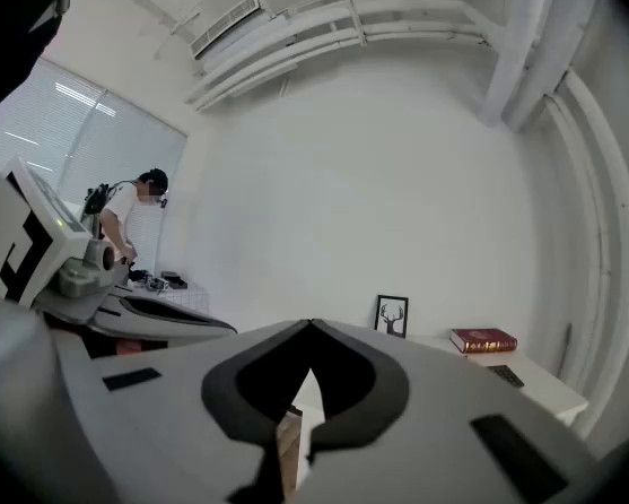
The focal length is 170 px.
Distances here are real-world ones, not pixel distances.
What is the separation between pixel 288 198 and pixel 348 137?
1.909 ft

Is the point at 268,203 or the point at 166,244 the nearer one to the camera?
the point at 268,203

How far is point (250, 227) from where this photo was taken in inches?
48.74

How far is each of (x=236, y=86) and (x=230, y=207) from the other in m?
1.333

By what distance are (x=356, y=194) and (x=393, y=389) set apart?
38.85 inches

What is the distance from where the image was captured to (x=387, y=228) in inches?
33.70

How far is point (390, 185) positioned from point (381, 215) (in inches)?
7.07

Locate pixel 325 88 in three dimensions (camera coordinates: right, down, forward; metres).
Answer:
(0.100, -1.391, 1.089)

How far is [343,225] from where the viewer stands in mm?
953

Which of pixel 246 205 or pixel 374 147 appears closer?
pixel 374 147

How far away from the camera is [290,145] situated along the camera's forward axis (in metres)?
1.158

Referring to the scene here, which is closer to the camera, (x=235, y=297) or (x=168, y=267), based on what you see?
(x=235, y=297)

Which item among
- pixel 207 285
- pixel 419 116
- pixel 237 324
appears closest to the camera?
pixel 419 116

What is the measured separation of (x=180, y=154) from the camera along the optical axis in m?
1.495

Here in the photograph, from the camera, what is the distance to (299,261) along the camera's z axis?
1.046 m

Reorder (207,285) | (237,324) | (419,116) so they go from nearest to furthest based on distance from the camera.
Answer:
(419,116)
(237,324)
(207,285)

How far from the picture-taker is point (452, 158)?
71.8cm

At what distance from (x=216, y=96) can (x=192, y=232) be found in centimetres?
158.3

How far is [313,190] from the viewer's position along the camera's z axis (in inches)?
41.30

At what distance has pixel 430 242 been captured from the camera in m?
0.764

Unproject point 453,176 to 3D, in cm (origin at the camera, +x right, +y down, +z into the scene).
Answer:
(75.6, -39.3, 71.8)

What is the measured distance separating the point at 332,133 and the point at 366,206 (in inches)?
23.69

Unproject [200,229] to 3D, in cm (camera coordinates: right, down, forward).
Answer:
(-116.1, -20.8, 153.1)
